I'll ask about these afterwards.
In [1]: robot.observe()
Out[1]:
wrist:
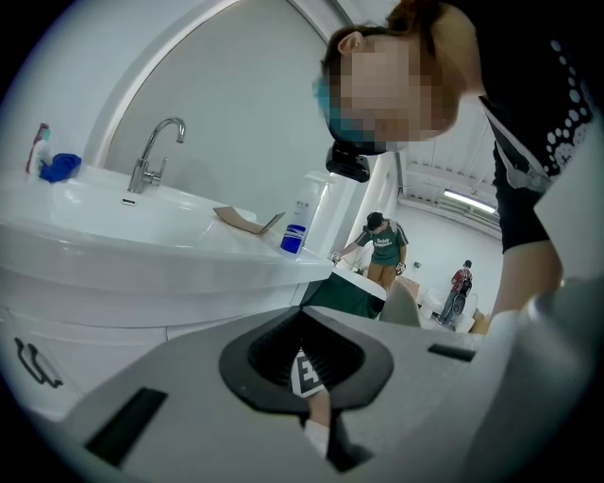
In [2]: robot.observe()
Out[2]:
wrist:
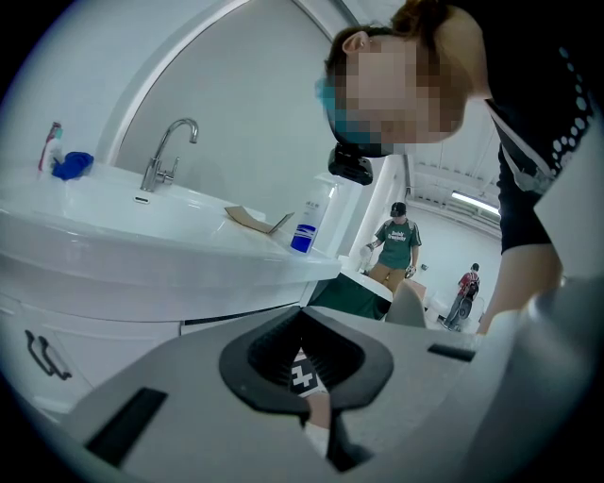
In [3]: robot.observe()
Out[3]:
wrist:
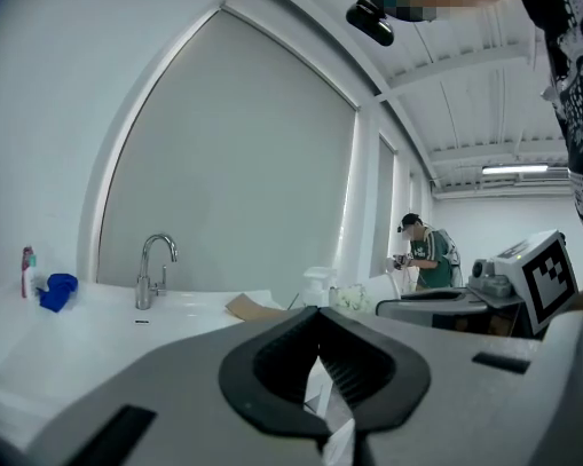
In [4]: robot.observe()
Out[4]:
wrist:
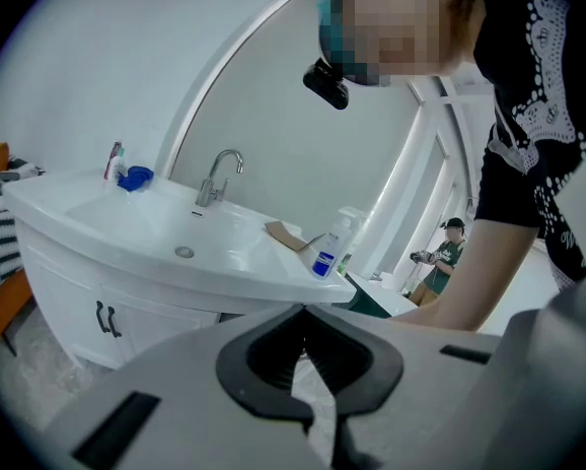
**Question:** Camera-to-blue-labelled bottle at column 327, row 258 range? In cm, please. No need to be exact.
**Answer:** 46 cm

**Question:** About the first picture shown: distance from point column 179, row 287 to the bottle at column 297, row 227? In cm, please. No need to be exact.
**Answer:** 28 cm

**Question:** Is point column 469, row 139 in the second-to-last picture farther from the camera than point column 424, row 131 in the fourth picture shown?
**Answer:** yes

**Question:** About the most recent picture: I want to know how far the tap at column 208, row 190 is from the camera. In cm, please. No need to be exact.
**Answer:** 56 cm

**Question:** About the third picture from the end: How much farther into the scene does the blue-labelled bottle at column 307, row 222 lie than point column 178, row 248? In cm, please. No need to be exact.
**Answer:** 26 cm

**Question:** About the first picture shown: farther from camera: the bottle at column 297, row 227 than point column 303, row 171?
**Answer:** no

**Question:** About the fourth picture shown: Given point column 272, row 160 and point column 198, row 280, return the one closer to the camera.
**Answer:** point column 198, row 280

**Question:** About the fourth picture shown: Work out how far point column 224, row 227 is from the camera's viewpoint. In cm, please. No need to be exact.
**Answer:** 59 cm

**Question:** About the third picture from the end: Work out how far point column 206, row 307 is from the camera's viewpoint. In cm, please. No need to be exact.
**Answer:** 20 cm

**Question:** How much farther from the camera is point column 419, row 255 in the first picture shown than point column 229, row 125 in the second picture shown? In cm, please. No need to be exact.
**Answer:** 244 cm

